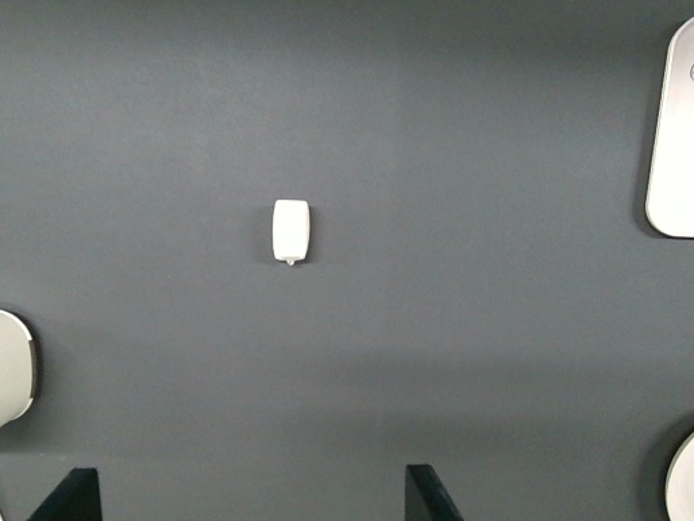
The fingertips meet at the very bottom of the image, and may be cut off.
Q1. What horizontal-and-vertical displacement aligns the gripper with the bun (cm)?
A1. 1.4 right and 10.5 up

Q2. What is the forward (approach-axis) distance from the jaw tips to the bun (cm)? Leave out the unit.
A2. 39.1

